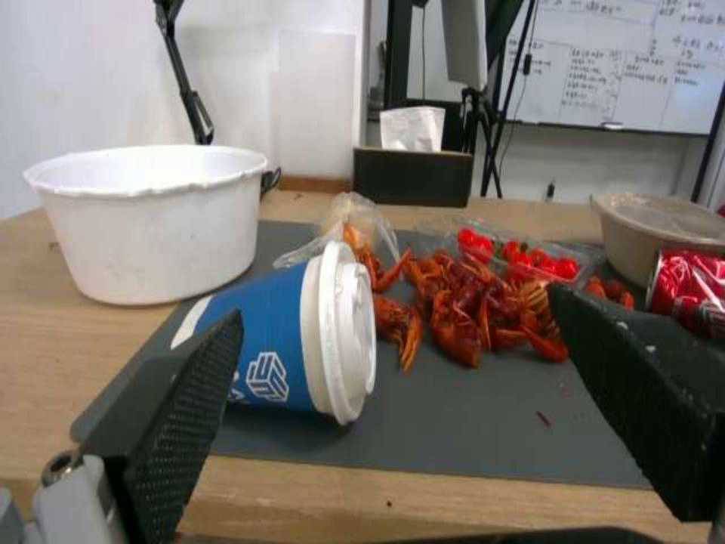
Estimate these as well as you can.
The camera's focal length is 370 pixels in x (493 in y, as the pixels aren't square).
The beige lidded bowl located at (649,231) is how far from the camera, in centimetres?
I'd estimate 39.7 centimetres.
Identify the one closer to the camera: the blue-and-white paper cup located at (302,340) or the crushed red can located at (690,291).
The blue-and-white paper cup, I think.
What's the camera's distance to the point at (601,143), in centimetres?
262.2 centimetres, roughly.
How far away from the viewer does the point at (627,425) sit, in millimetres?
86 millimetres from the camera.
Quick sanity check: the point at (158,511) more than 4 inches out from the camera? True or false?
False
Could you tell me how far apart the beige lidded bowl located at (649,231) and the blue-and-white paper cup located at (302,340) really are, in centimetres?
That's roughly 40.1 centimetres.
